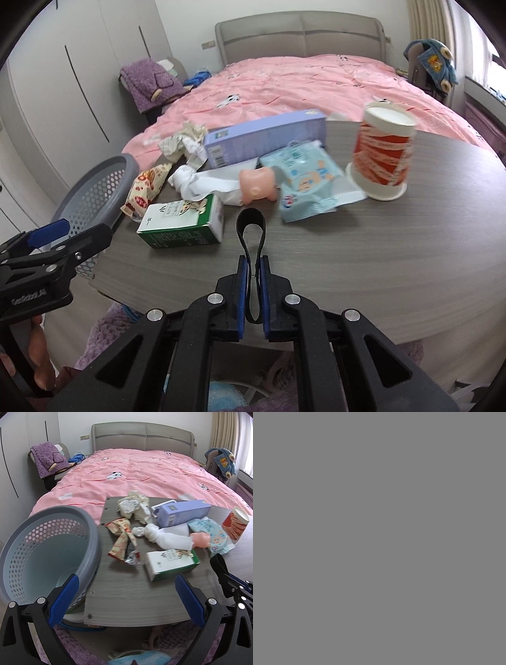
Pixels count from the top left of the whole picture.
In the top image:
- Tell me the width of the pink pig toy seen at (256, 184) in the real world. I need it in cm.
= 3.2
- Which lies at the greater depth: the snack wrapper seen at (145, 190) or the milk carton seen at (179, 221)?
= snack wrapper
